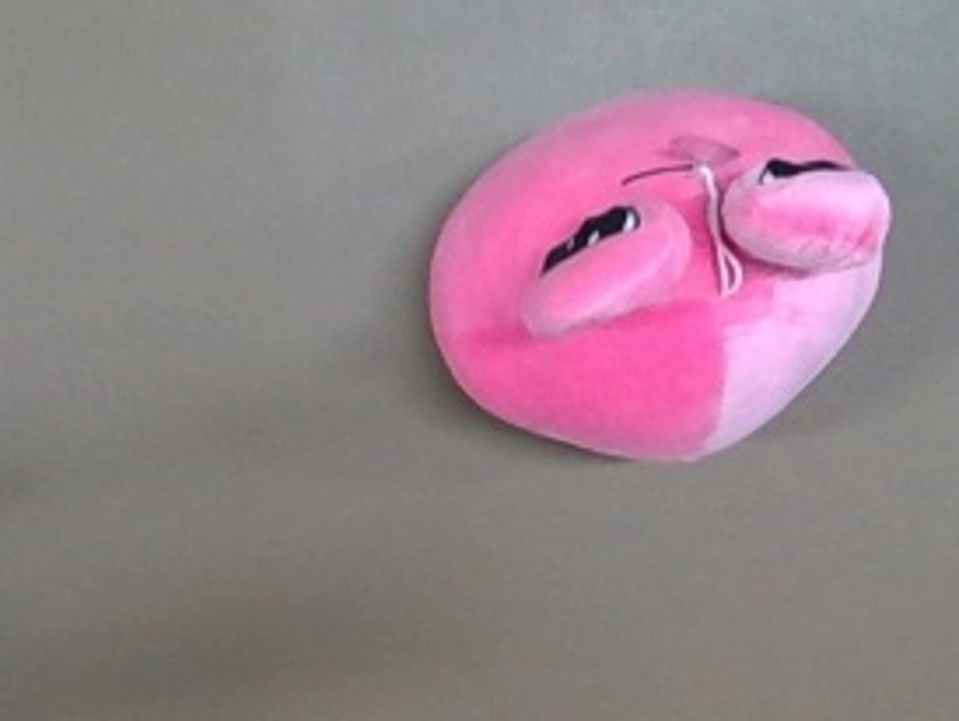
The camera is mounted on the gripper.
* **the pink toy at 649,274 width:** 17 centimetres.
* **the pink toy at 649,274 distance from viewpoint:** 46 centimetres.
